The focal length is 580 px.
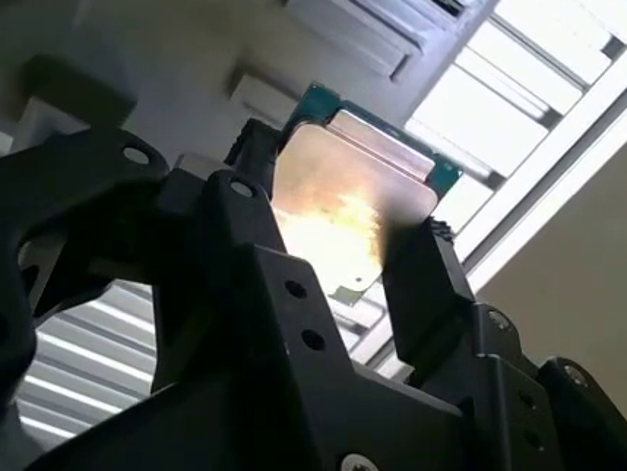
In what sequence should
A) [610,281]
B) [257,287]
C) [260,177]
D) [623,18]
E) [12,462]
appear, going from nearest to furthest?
[12,462] → [257,287] → [260,177] → [623,18] → [610,281]

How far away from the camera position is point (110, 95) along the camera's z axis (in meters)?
0.25

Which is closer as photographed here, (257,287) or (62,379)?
(257,287)

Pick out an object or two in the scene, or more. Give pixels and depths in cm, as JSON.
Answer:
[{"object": "cpu", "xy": [347, 211], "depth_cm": 14.1}]

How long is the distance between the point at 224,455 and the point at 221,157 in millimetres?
214

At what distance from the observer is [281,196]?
13.9 cm

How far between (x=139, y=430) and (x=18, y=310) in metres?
0.02

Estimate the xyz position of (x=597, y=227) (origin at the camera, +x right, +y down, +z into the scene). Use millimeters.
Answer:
(627, -18, 1263)

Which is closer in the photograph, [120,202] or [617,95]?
[120,202]

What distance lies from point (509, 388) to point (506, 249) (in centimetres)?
23.1

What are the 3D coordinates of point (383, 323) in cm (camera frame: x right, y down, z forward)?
(4.1, 5.2, 34.0)

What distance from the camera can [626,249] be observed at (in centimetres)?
129.7

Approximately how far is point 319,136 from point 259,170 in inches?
0.68

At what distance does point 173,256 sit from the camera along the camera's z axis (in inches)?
4.16

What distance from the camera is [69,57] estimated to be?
0.798ft

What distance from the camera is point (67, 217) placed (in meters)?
0.09

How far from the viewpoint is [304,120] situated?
13.0 centimetres

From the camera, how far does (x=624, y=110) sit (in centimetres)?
26.8
